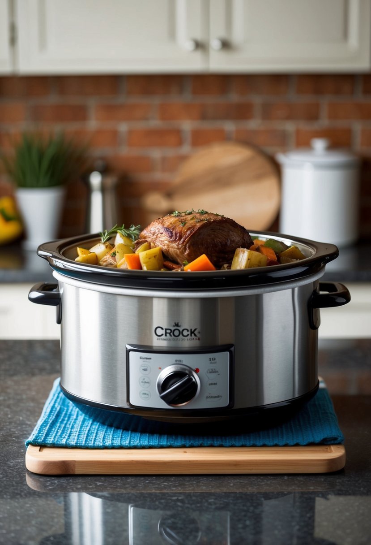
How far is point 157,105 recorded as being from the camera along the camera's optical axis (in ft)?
8.80

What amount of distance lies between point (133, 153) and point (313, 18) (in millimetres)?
883

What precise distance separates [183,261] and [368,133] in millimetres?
2014

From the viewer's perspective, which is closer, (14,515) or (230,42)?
(14,515)

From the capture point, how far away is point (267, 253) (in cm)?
95

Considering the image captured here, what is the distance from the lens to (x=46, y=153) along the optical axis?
98.3 inches

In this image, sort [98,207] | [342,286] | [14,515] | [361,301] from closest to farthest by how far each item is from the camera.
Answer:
[14,515] < [342,286] < [361,301] < [98,207]

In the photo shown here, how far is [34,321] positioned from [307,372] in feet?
4.78

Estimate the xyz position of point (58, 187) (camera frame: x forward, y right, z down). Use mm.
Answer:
(2539, -485, -323)

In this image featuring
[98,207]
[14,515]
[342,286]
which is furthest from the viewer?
[98,207]

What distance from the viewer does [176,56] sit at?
2287mm

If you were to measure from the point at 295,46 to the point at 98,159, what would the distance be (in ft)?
2.98

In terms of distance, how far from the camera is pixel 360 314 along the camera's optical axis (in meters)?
2.14

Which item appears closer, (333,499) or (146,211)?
(333,499)

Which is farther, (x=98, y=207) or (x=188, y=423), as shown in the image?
(x=98, y=207)

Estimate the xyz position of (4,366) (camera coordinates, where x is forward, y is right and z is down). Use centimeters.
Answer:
(123, -33, 17)

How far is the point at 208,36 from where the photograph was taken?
2.28 meters

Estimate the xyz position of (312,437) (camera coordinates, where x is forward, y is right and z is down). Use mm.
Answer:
(858, 163, 212)

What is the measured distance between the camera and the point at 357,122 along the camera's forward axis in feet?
8.77

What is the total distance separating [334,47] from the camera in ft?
7.49

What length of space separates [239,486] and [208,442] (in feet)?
0.27

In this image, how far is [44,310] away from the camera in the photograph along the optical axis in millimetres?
2166

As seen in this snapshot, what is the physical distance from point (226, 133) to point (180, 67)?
45cm
